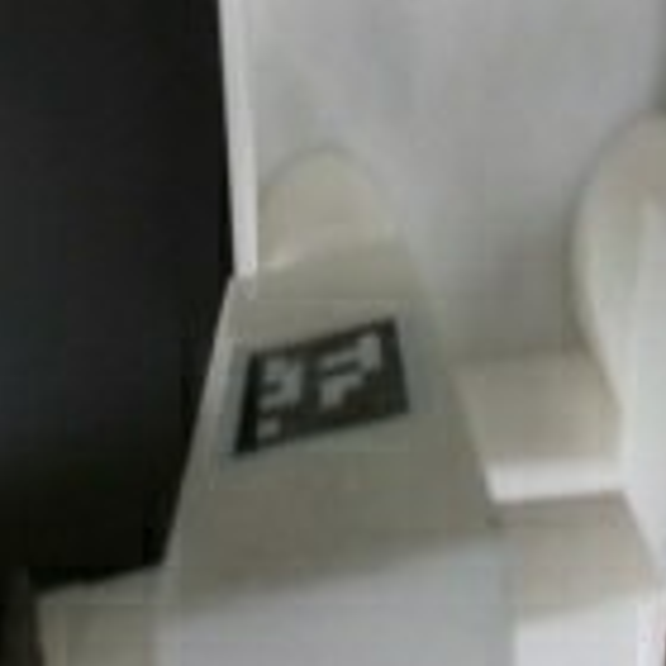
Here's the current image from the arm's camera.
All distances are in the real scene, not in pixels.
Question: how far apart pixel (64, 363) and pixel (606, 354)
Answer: 113mm

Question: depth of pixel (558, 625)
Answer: 152mm

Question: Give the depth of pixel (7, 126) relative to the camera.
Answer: 148mm

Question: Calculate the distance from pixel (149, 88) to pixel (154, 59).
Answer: 3mm

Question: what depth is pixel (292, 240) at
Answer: 136mm

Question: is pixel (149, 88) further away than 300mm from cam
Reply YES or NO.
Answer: NO

